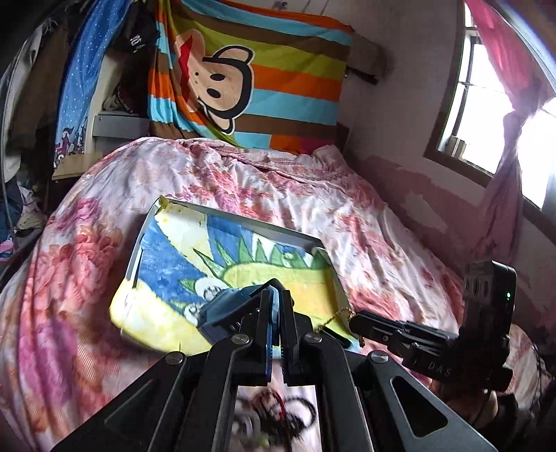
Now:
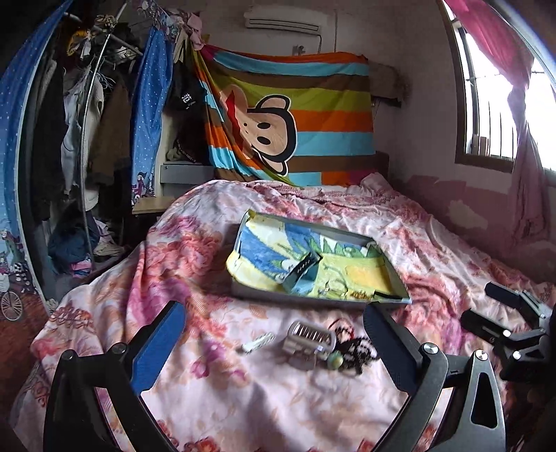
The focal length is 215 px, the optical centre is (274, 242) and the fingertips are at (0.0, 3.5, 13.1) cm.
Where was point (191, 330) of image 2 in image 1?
[84, 414]
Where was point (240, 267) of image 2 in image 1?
[134, 306]
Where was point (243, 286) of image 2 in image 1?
[135, 340]
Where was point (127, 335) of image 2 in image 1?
out of view
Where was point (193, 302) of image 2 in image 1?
[79, 367]
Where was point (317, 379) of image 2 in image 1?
out of view
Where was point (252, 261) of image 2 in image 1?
[153, 287]
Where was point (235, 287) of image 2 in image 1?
[127, 340]
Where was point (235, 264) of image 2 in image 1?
[126, 301]
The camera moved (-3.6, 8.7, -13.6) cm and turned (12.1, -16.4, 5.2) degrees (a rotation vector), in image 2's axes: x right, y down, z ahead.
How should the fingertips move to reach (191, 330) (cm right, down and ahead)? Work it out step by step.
In image 1: (84, 414)
Lens distortion: too large to triangulate
Depth by eye ≈ 22.8 cm
Right of the camera ≈ -10.0 cm
Down from the camera ≈ 10.5 cm
Offset = (right, down, depth) - fingertips = (-10.0, 10.5, 22.8) - (0.0, 3.5, 13.1) = (-10.0, 7.0, 9.7) cm
Between the fingers? no
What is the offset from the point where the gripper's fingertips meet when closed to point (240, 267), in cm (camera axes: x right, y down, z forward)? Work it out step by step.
In image 1: (134, 306)
Lens distortion: too large to triangulate
Depth by eye ≈ 35.4 cm
Right of the camera = (x - centre x) * depth / focal length = (240 - 274) * 35.4 / 215 = -5.6 cm
Down from the camera = (y - centre y) * depth / focal length = (267 - 242) * 35.4 / 215 = 4.1 cm
Offset = (right, down, depth) - fingertips = (-5.6, 4.1, 35.4) - (0.0, 3.5, 13.1) = (-5.6, 0.6, 22.3) cm
Between the fingers? no
